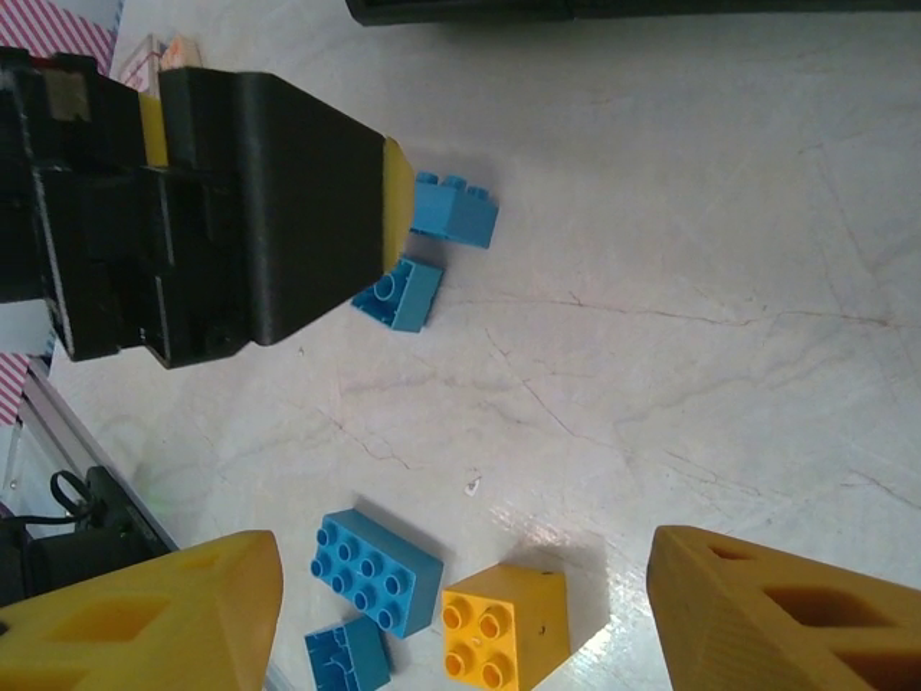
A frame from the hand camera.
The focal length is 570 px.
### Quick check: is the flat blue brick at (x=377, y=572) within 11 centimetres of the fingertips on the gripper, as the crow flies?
no

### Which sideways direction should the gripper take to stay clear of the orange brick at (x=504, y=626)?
left

